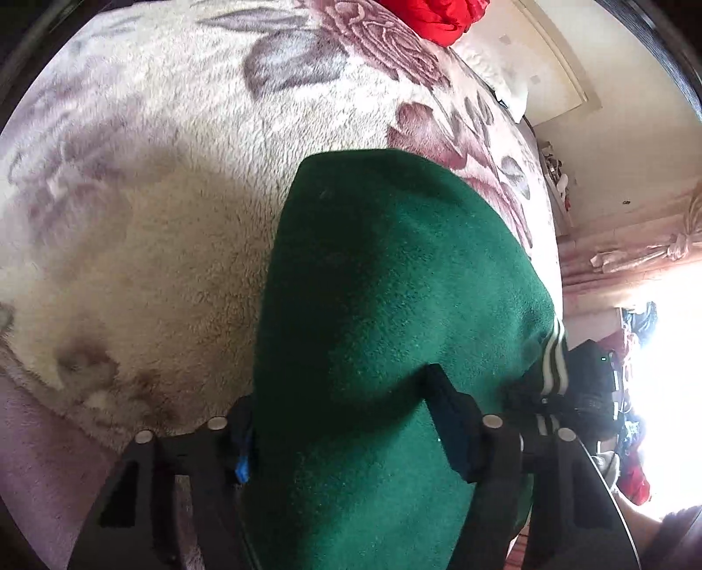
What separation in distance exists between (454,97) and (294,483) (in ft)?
2.331

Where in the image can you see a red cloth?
(432, 17)

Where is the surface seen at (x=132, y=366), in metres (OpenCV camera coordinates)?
(-0.124, 0.039, 0.111)

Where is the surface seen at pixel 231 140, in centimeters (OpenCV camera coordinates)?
(-9.2, -12.0, 16.5)

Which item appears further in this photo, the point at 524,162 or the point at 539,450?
the point at 524,162

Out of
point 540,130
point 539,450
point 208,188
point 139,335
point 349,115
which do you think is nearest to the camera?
point 539,450

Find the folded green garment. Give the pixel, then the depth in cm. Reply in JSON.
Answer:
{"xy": [395, 307], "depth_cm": 10.7}

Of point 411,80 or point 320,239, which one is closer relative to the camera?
point 320,239

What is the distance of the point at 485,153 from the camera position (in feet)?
1.533

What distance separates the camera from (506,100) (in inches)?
29.28

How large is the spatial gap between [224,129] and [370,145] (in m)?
0.153

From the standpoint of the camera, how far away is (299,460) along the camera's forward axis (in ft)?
0.271

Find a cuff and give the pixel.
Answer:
(553,364)

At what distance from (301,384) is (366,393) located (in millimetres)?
24

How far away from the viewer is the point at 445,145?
1.177ft

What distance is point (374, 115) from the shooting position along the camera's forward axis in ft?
0.882

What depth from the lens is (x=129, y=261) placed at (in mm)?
117

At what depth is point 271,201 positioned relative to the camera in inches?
7.04

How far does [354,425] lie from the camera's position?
0.305 feet

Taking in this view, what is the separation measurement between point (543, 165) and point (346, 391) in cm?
157.2
